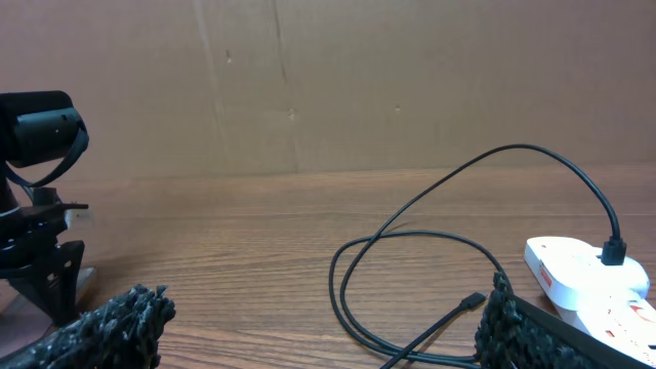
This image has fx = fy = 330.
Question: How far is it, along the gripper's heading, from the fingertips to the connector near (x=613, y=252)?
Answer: About 15 cm along the axis.

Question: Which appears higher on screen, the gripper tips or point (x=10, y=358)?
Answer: The gripper tips are higher in the frame.

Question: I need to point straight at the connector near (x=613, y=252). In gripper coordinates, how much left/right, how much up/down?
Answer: Move 23 cm right and 9 cm down.

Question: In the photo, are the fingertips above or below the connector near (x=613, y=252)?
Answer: In the photo, the fingertips are below the connector near (x=613, y=252).

